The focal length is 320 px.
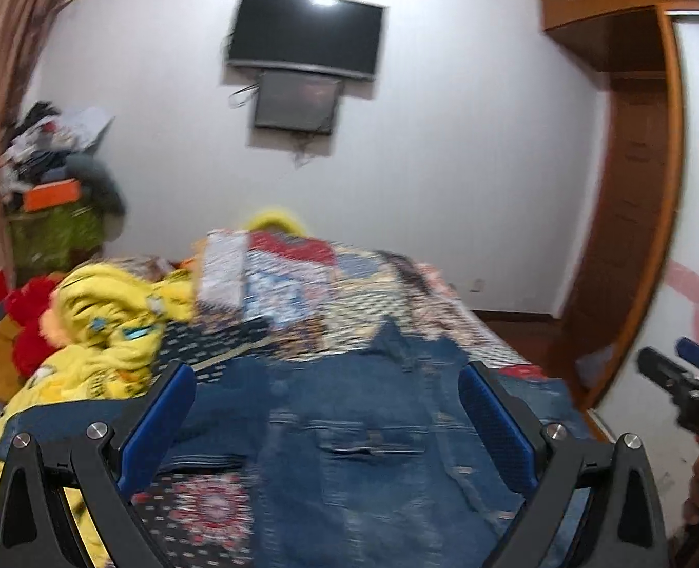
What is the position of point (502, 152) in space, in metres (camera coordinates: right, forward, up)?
(0.909, 1.583, 0.756)

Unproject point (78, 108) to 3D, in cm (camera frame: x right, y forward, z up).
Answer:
(-148.3, 104.6, 97.6)

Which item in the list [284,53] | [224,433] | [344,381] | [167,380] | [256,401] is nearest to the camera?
[167,380]

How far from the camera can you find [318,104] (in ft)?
4.190

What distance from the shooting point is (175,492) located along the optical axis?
25.7 centimetres

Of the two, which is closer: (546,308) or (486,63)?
(486,63)

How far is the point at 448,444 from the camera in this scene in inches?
14.34

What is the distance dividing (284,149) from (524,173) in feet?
4.704

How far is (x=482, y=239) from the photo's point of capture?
70.90 inches

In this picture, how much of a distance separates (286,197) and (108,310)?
120.2 cm

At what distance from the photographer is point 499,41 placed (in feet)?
4.204

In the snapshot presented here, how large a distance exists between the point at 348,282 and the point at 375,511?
1.943ft

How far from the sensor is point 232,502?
0.271 meters

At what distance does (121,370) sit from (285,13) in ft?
5.118

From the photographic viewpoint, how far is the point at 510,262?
1.913 metres

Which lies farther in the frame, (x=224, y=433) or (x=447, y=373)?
(x=447, y=373)

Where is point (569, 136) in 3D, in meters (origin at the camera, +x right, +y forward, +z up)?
(1.527, 1.592, 0.977)

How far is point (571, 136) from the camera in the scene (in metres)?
1.594

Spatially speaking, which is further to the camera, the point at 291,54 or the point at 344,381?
the point at 291,54

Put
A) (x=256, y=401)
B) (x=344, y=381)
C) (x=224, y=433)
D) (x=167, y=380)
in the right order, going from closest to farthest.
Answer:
(x=167, y=380) → (x=224, y=433) → (x=256, y=401) → (x=344, y=381)

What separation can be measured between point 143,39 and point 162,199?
3.046ft

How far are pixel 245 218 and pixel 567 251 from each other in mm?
2228

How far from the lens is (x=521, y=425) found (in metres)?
0.075
